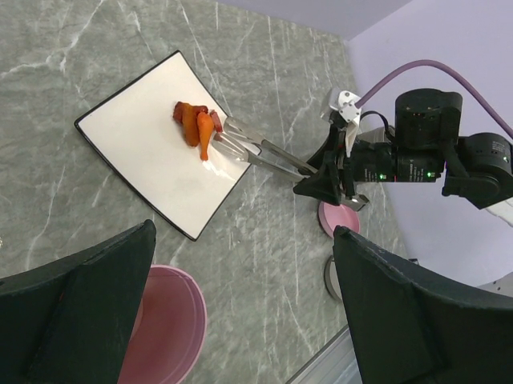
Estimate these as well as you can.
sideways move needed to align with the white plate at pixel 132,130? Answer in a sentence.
To be in line with the white plate at pixel 132,130, the fingertips should slide 0.164 meters to the left.
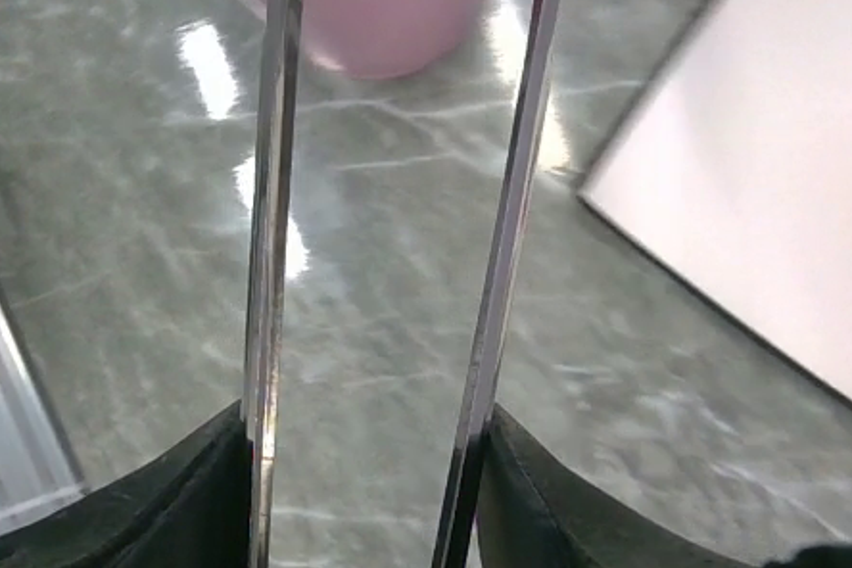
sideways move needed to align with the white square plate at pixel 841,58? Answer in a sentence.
To be in line with the white square plate at pixel 841,58, the fingertips should slide 0.194 meters to the right.
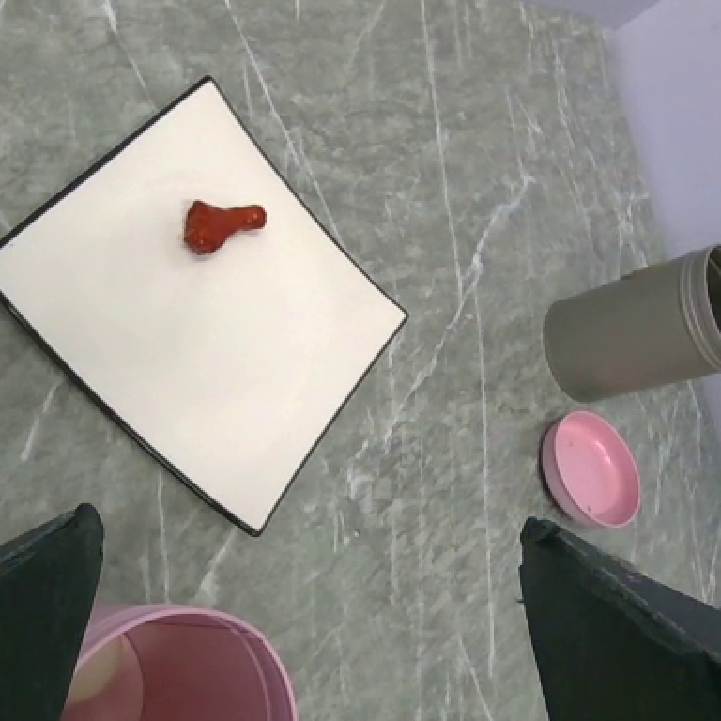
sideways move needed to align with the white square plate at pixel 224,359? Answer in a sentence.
To be in line with the white square plate at pixel 224,359, the fingertips should slide 0.068 meters to the left.
